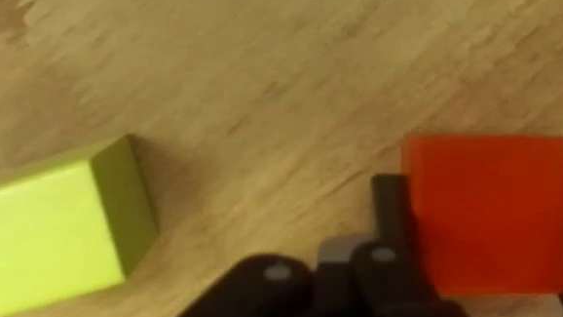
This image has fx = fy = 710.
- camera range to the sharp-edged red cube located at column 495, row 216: 0.15 metres
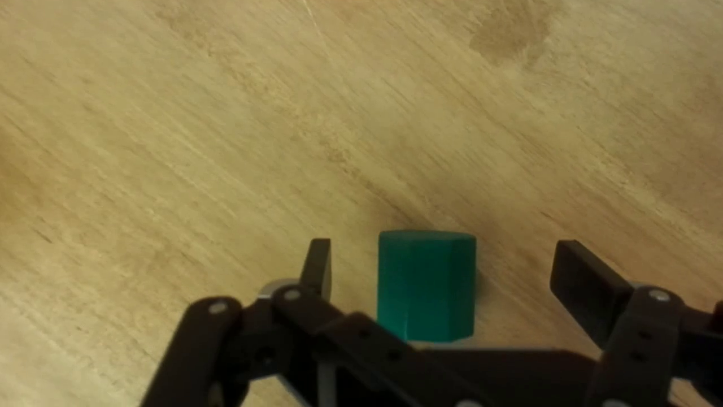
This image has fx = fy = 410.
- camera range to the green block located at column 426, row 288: 0.15 metres
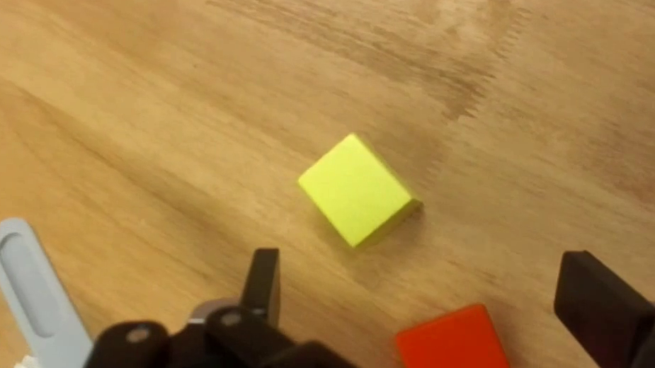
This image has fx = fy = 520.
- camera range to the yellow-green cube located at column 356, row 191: 0.19 metres
